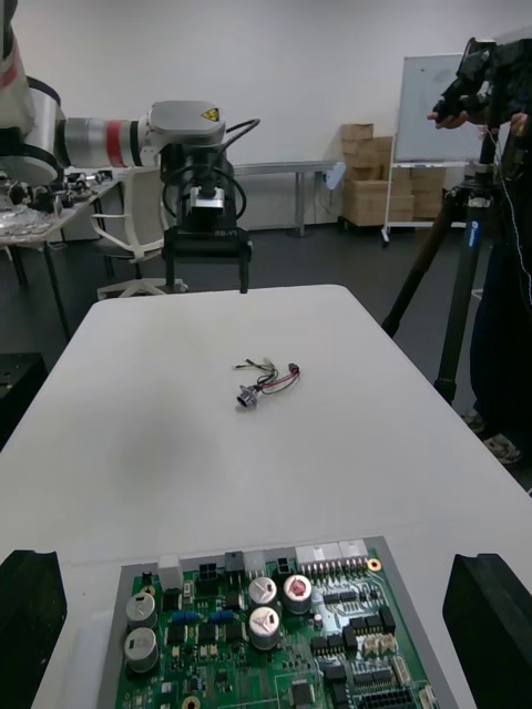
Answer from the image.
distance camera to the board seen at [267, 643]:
25.3 cm
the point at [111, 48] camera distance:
434.8 cm
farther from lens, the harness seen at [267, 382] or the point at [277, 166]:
the point at [277, 166]
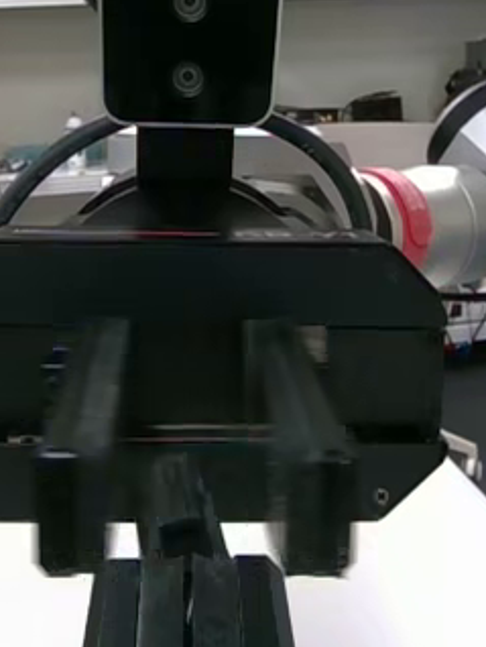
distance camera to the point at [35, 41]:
299.5 cm
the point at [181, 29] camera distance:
19.1 cm
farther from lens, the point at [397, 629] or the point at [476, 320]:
the point at [476, 320]
